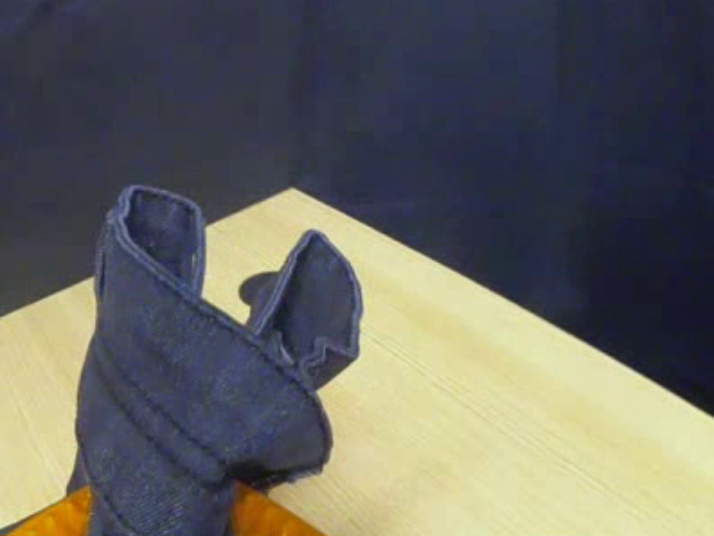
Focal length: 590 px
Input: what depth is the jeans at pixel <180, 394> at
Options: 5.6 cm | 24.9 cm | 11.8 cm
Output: 11.8 cm
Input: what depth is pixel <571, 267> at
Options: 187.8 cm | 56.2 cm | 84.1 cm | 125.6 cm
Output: 84.1 cm
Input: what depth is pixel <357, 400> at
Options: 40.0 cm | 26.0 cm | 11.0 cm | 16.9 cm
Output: 40.0 cm
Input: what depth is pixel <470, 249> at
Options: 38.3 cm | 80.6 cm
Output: 80.6 cm
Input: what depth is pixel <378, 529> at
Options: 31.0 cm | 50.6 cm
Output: 31.0 cm
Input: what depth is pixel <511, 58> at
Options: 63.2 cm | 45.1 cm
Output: 63.2 cm
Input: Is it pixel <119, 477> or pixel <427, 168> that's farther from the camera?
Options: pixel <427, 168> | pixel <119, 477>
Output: pixel <427, 168>
